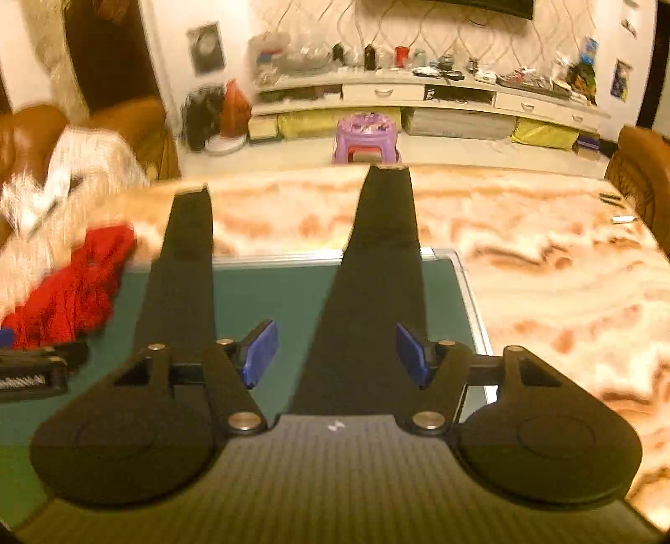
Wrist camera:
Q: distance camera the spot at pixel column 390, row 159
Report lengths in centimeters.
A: Somewhere near 128 centimeters.
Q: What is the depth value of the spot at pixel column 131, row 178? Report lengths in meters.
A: Close to 1.10 meters.
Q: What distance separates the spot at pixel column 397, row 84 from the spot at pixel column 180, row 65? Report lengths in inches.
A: I'd say 58 inches.
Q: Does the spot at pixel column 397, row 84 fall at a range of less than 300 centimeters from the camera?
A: yes
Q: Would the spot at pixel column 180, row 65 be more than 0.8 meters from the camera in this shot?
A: yes
